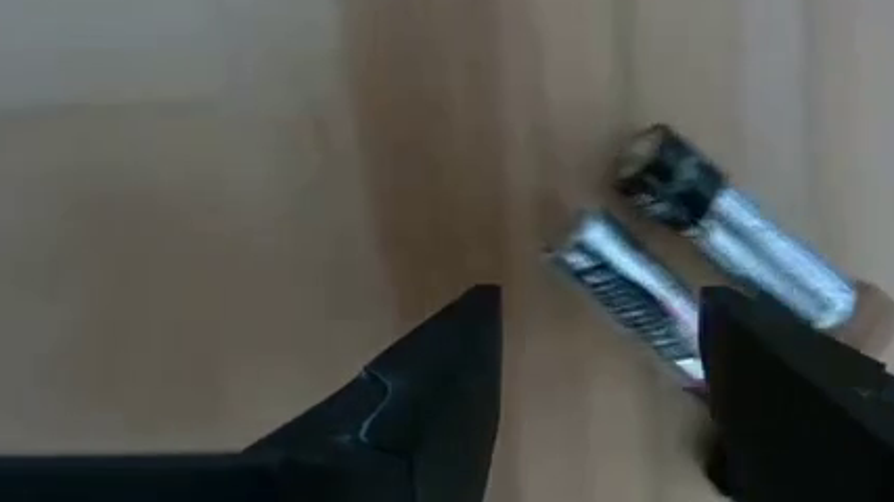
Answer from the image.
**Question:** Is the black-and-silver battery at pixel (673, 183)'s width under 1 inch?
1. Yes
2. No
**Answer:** 1.

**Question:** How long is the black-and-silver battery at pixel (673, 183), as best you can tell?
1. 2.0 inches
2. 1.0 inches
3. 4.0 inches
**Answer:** 1.

